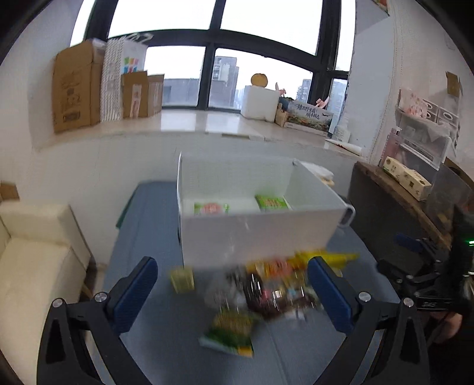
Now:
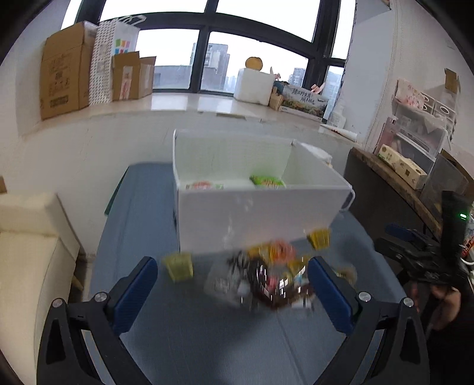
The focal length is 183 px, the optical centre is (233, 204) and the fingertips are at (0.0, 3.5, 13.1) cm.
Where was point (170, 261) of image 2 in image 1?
[174, 274]
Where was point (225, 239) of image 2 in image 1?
[226, 255]
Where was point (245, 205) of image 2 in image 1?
[246, 225]
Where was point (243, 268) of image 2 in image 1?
[239, 282]
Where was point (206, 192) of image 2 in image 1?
[208, 216]
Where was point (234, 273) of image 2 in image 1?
[231, 286]
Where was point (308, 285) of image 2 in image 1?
[300, 298]
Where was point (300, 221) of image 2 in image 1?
[296, 239]
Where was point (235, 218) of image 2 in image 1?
[235, 236]
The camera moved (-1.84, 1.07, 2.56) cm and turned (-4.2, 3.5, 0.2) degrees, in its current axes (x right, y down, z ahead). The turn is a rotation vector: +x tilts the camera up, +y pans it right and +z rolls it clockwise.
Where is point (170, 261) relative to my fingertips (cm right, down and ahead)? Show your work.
Match in image 1: (174, 274)
Lens distortion: small
With the camera's turn undone = (174, 274) rotated by (4.2, -3.5, -0.2) degrees = (163, 261)
Parallax in x = 163 - 170 = -7 px, too small to triangulate
Estimated depth ~ 21.1 cm
Right of the camera ~ -7.8 cm
Down from the camera ~ 7.0 cm
From the fingertips = (right, down, depth) - fingertips = (-7.8, 7.0, 21.1) - (0.0, 3.5, 13.1) = (-7.8, 3.5, 8.0) cm
Would the fingertips close on that exact spot? no
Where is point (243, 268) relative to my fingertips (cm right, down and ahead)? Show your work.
Match in image 1: (239, 282)
Lens distortion: small
With the camera's turn undone = (239, 282) rotated by (4.2, -3.5, -0.2) degrees = (228, 267)
Parallax in x = 228 - 243 = -15 px
Pixels from centre = 228 - 233 = -5 px
Depth = (focal length * move right - pixels from centre * move ahead) / parallax = (183 * (-1.84) - (-5) * 2.56) / (-15) = (-336.72 - (-12.8)) / (-15) = -323.92 / (-15) = 21.6 cm
Right of the camera ~ 1.2 cm
Down from the camera ~ 7.9 cm
From the fingertips = (right, down, depth) - fingertips = (1.2, 7.9, 21.6) - (0.0, 3.5, 13.1) = (1.2, 4.4, 8.5) cm
Would the fingertips close on that exact spot? no
